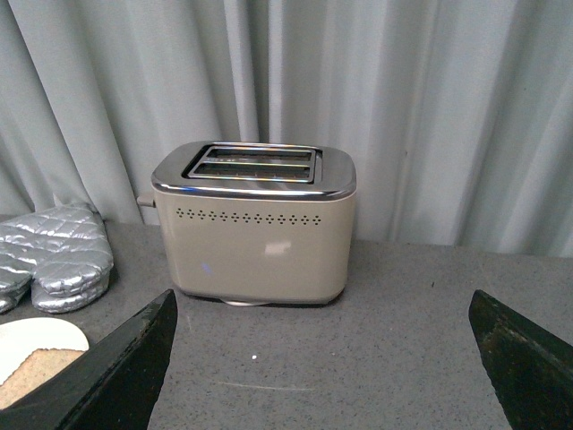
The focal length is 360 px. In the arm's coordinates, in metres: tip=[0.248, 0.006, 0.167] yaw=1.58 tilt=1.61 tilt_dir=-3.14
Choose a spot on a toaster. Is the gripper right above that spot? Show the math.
Toaster: at (257, 215)
Spot straight below the gripper: below the picture
Error right in the picture ≈ -0.044 m
Error up in the picture ≈ 0.286 m
Picture right, in the arm's axes = (cos(yaw), sin(yaw)) = (cos(1.58), sin(1.58)) = (-0.009, 1.000)
Picture up, in the arm's axes = (-sin(yaw), cos(yaw)) = (-1.000, -0.009)
Move = error right × picture right + error up × picture up = -0.044 × (-0.009, 1.000) + 0.286 × (-1.000, -0.009) = (-0.286, -0.047) m
Goal = tip + move = (0.248, 0.006) + (-0.286, -0.047) = (-0.038, -0.041) m
Length of the move = √((-0.286)² + (-0.047)²) = 0.290 m
Lined up (within 0.02 m)? 0.290 ≥ 0.02, so no
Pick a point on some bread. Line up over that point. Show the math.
Bread: at (42, 365)
Spot straight below the gripper: below the picture
Error right in the picture ≈ -0.294 m
Error up in the picture ≈ 0.203 m
Picture right, in the arm's axes = (cos(yaw), sin(yaw)) = (cos(1.58), sin(1.58)) = (-0.009, 1.000)
Picture up, in the arm's axes = (-sin(yaw), cos(yaw)) = (-1.000, -0.009)
Move = error right × picture right + error up × picture up = -0.294 × (-0.009, 1.000) + 0.203 × (-1.000, -0.009) = (-0.200, -0.296) m
Goal = tip + move = (0.248, 0.006) + (-0.200, -0.296) = (0.048, -0.290) m
Length of the move = √((-0.200)² + (-0.296)²) = 0.357 m
Lined up before the move (within 0.02 m)? 0.357 ≥ 0.02, so no
